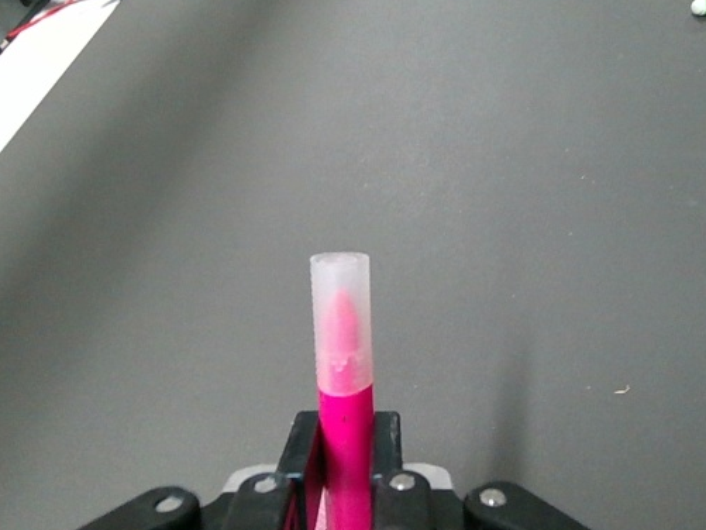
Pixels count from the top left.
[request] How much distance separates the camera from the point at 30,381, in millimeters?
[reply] About 375 mm.
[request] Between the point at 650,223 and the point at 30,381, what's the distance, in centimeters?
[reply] About 42.4 cm.
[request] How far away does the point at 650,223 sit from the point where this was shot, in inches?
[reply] About 13.6 in.
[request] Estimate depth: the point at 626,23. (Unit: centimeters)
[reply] About 46.0 cm.
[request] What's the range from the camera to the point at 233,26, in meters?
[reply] About 0.574 m.
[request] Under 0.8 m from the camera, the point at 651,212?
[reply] Yes.
